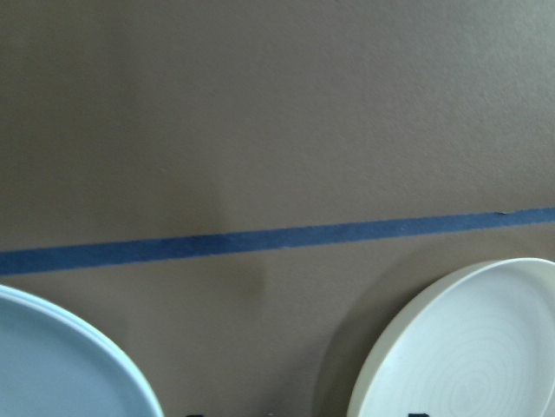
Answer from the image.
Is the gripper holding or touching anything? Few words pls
nothing visibly held
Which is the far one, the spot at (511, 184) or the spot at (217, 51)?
the spot at (511, 184)
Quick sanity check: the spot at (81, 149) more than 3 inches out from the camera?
yes
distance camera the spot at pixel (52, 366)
approx. 6.4 inches
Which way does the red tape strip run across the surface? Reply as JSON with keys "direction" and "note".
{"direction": "roughly left to right, rising slightly to the right", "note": "the strip is blue, not red"}
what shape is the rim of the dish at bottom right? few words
rounded, curved rim
